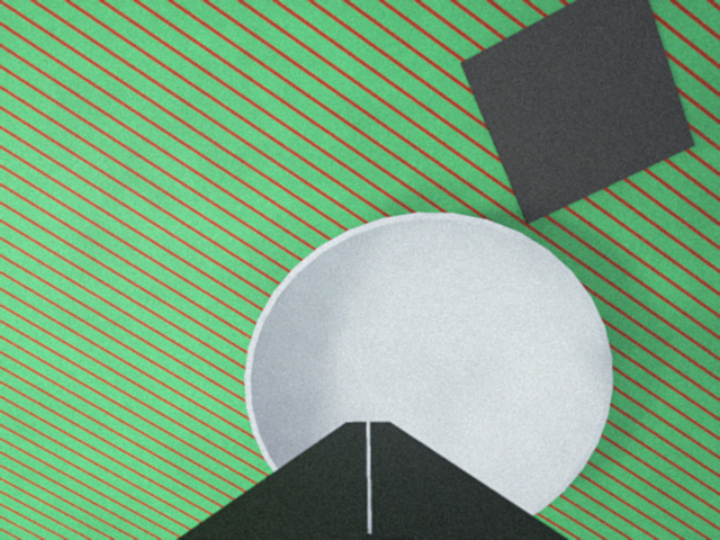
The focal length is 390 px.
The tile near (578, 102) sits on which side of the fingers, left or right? right
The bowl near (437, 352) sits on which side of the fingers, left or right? right
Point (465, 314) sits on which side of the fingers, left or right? right
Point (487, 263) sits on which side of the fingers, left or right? right
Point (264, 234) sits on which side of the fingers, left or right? left
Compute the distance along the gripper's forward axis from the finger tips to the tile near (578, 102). approx. 0.13 meters
